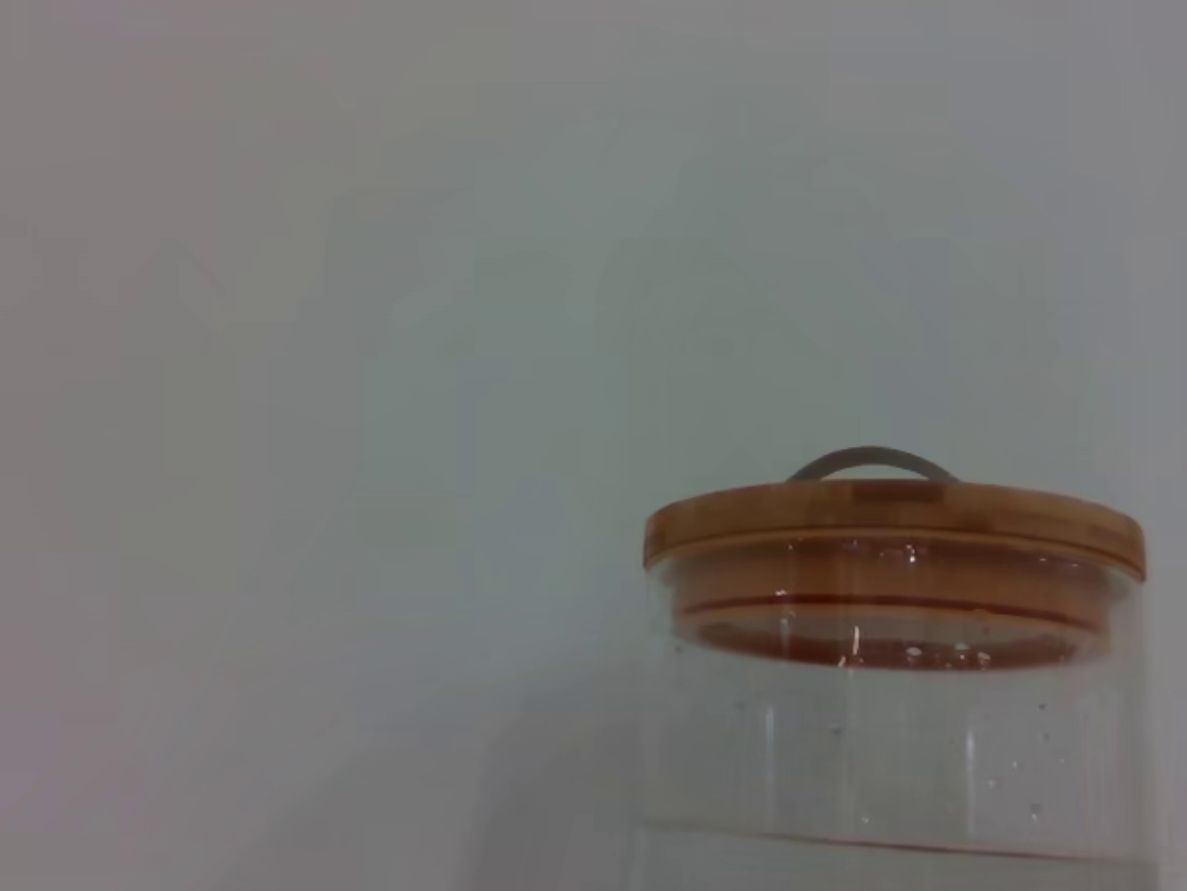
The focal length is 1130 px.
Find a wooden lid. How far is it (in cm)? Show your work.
Location: (941, 509)
Endpoints: (673, 504), (1127, 516)
Size in pixels = √((1127 - 673)² + (516 - 504)²) = 454 px
Real size ≈ 12.2 cm
Depth = focal length · real size / size in pixels = 1130 · 12.2 / 454 = 30.4 cm
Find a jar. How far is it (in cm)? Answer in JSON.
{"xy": [896, 691], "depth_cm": 30.8}
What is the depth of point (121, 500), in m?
0.44
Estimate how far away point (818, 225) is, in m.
0.49
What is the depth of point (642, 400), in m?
0.47
